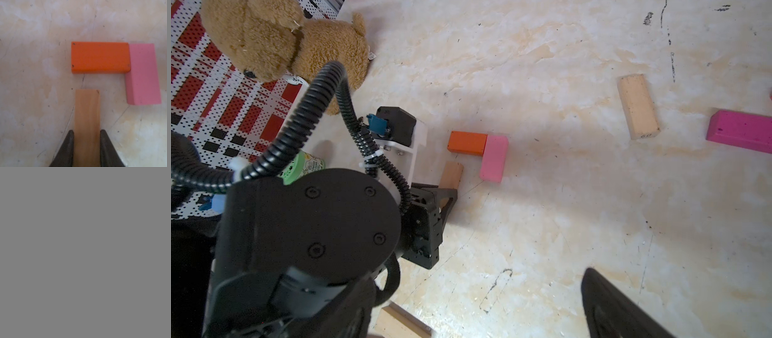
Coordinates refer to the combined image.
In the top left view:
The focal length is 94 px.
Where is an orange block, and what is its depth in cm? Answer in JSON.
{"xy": [100, 57], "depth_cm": 9.5}
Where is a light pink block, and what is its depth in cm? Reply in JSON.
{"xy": [142, 74], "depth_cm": 9.6}
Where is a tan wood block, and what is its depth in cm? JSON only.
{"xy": [87, 110], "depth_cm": 9.0}
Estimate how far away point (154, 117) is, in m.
0.107
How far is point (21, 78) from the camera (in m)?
0.102
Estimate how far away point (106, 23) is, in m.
0.116
